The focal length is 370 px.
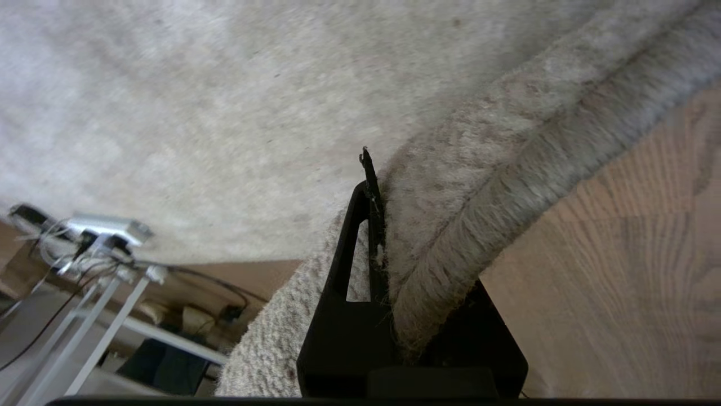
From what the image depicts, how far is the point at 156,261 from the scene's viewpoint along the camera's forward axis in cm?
99.3

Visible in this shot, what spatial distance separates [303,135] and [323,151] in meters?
0.027

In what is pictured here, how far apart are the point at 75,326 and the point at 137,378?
30.6 centimetres

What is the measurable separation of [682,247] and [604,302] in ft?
0.501

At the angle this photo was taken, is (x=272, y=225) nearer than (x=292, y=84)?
No

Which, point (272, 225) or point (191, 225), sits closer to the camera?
point (272, 225)

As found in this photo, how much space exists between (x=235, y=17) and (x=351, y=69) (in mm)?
99

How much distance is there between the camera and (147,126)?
449mm

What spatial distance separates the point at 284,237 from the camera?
0.606 metres

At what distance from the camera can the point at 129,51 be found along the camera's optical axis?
350mm

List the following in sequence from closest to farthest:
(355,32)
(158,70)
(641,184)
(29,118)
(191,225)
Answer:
(355,32) < (641,184) < (158,70) < (29,118) < (191,225)

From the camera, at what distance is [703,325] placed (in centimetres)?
46.4

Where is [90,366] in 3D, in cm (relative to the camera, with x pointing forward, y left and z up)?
(88.6, 67.0, -39.1)

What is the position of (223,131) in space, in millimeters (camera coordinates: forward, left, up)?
(412, 157, 87)

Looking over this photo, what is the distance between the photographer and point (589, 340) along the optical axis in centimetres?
59.8

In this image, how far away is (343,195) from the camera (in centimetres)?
45.0

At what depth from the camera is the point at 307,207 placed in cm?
49.7

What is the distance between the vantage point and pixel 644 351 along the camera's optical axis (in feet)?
1.876

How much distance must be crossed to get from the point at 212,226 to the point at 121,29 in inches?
15.31

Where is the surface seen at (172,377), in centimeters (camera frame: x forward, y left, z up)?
(142.2, 74.9, -66.7)

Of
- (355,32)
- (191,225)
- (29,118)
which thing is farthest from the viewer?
(191,225)

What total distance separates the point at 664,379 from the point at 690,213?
48.4 centimetres

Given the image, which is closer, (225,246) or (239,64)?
(239,64)
